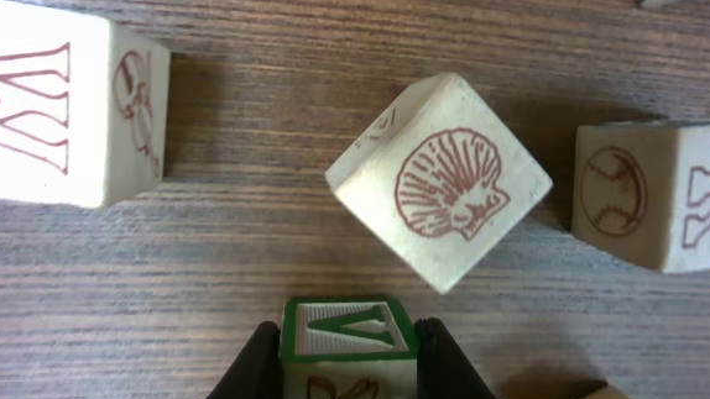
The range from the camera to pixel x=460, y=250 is 75 mm.
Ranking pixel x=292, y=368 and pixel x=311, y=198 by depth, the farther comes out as pixel x=311, y=198.
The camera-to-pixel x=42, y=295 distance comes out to 98 mm.
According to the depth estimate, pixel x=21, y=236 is 95 mm from the camera.
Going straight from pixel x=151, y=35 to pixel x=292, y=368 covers 78 mm.
